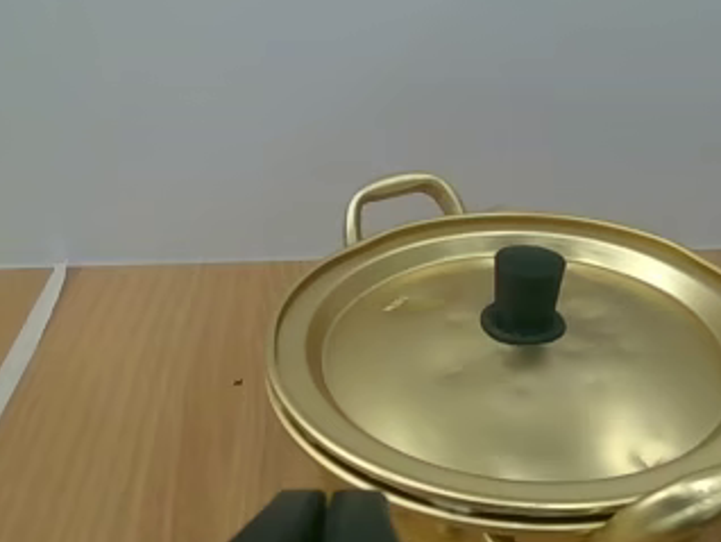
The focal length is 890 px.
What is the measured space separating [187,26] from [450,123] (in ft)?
0.45

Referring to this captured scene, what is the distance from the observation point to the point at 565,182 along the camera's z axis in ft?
1.57

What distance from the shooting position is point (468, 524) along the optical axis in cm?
22.1

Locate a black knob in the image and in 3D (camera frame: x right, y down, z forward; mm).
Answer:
(527, 291), at (52, 6, 270)

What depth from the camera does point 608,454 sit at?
237 millimetres

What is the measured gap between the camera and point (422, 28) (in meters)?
0.44

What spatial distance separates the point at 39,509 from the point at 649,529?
0.747ft

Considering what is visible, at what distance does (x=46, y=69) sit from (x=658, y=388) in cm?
33.3

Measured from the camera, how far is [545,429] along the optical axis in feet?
0.80

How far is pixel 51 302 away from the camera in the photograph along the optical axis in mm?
464

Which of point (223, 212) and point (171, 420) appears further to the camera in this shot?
point (223, 212)

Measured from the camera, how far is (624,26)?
43.7cm

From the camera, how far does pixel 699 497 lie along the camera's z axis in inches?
7.68

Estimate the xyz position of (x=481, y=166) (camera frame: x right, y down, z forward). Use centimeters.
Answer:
(6.6, -5.6, 47.5)

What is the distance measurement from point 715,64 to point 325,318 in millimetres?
270

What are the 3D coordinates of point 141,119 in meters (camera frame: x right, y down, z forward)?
(-0.110, -0.077, 0.458)

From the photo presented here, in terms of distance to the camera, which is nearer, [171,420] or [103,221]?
[171,420]
